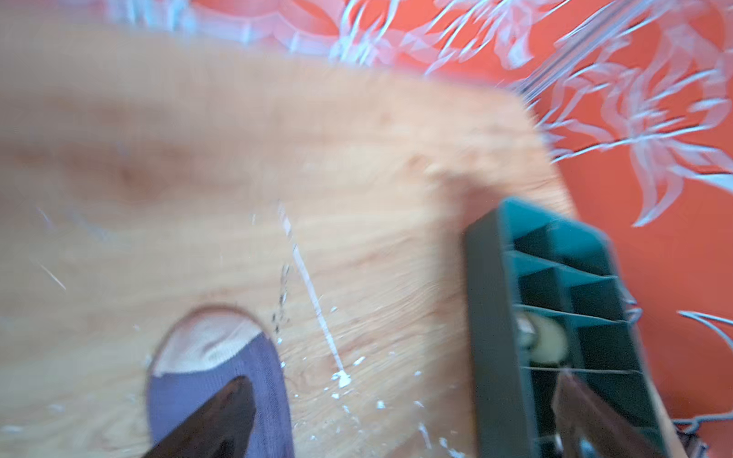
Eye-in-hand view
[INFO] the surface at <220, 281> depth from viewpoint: 28.0 centimeters
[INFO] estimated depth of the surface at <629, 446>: 6.3 centimeters
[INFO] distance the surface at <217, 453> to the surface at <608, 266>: 51.4 centimeters
